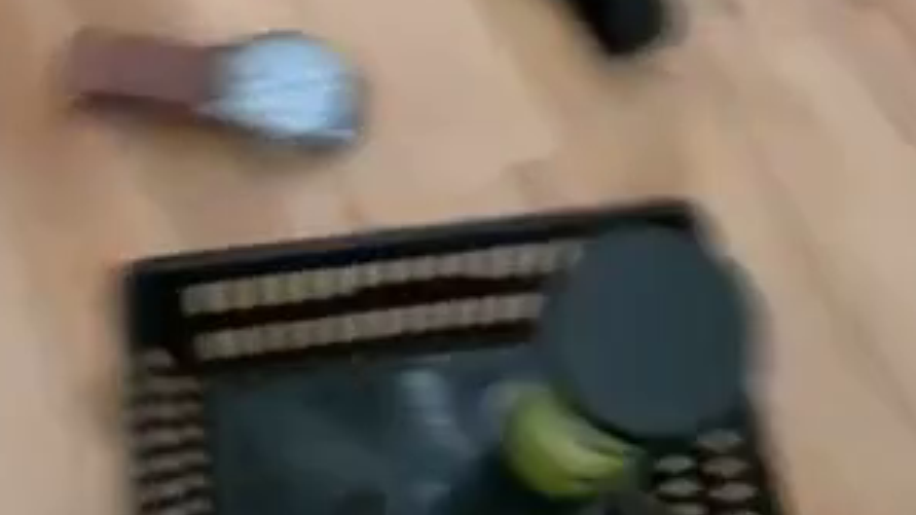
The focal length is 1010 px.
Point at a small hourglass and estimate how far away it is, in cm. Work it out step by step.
Position in the image: (612, 371)
Endpoints: (538, 340), (740, 408)
Size in pixels = √((740 − 538)² + (408 − 340)²) = 213 px
Actual size ≈ 4.2 cm
Depth = focal length × actual size ÷ size in pixels = 1010 × 4.2 ÷ 213 = 19.9 cm
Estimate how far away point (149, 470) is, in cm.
24.2
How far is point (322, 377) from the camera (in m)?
0.300
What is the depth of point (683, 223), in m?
0.267
